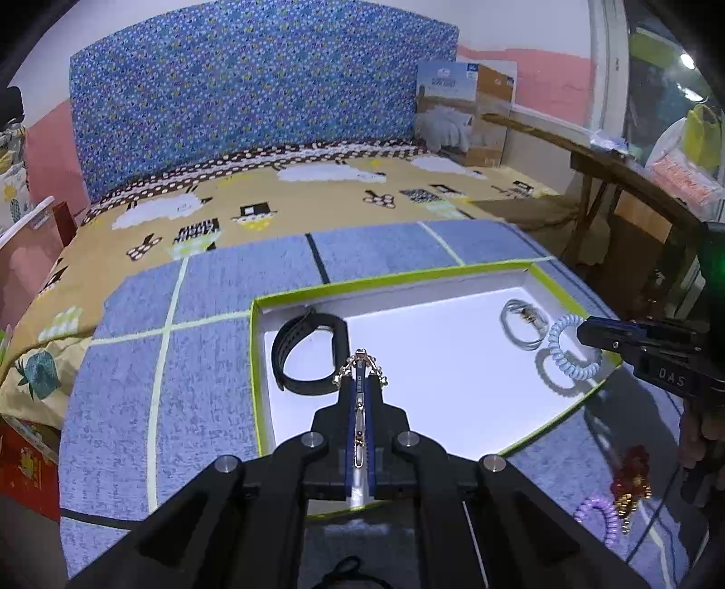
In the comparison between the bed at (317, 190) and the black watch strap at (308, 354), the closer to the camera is the black watch strap.
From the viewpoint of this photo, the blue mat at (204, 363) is 0.187 m away.
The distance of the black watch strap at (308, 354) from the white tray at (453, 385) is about 0.106 m.
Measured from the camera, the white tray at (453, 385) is 0.182 m away.
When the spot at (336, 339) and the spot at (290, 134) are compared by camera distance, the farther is the spot at (290, 134).
